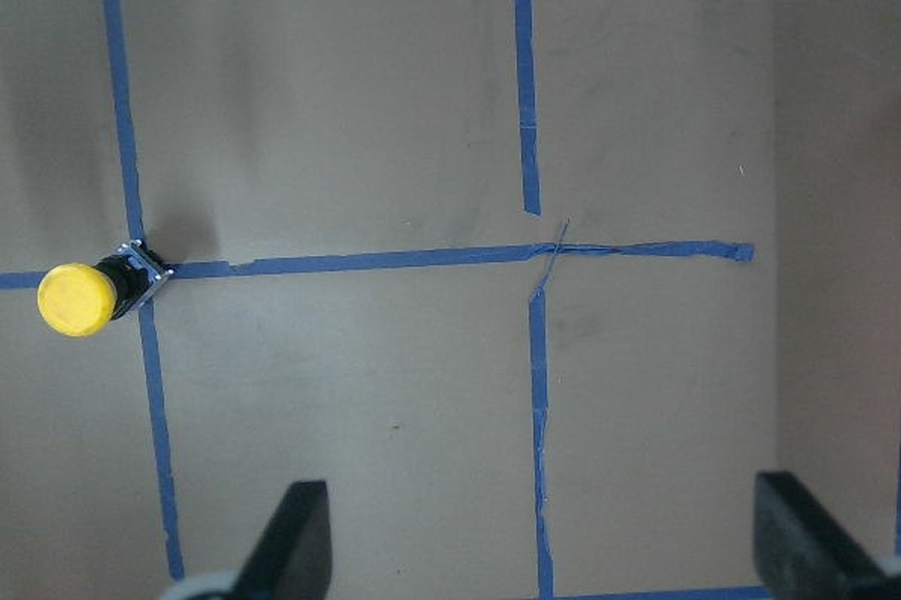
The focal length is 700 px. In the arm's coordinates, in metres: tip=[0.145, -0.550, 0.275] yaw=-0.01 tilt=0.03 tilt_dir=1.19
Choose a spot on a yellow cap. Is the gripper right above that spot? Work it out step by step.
Yellow cap: at (76, 294)
Where the gripper would land: (503, 301)
Gap right in the picture ≈ -0.217 m
Gap up in the picture ≈ 0.021 m
Picture right, in the arm's axes = (cos(yaw), sin(yaw)) = (cos(-0.01), sin(-0.01)) = (1.000, -0.010)
Picture up, in the arm's axes = (-sin(yaw), cos(yaw)) = (0.010, 1.000)
Move = gap right × picture right + gap up × picture up = -0.217 × (1.000, -0.010) + 0.021 × (0.010, 1.000) = (-0.217, 0.023) m
Target = tip + move = (0.145, -0.550) + (-0.217, 0.023) = (-0.072, -0.527) m
Distance to move = √((-0.217)² + 0.023²) = 0.218 m
Lined up (within 0.02 m)? 0.218 ≥ 0.02, so no
